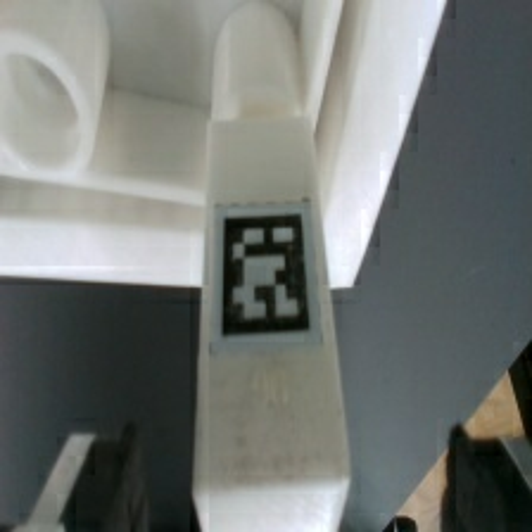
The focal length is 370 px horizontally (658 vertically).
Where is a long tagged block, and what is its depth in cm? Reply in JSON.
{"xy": [271, 454], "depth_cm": 7.4}
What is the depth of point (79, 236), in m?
0.136
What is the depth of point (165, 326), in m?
0.221
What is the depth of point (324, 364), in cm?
8.1
